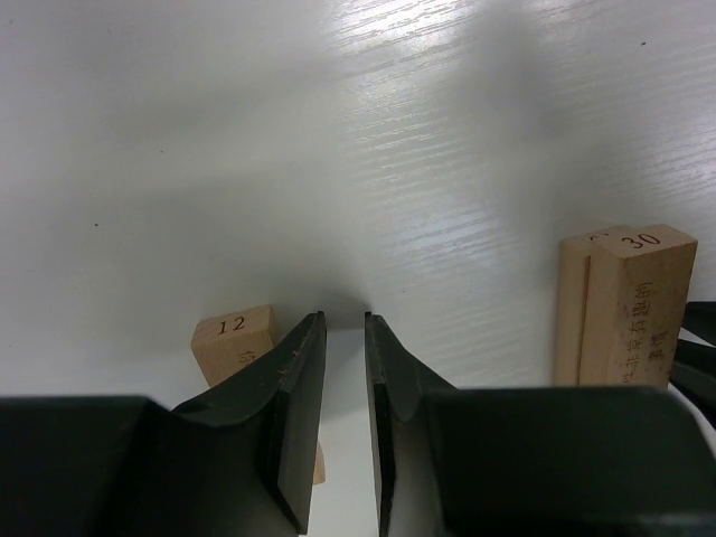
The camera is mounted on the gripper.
Tell me the sideways distance I'd have to cover to line up with the wood block near (640, 274). Report lengths in centimetres. A rough figure will do. Tell me briefly. -> It's 9 centimetres right.
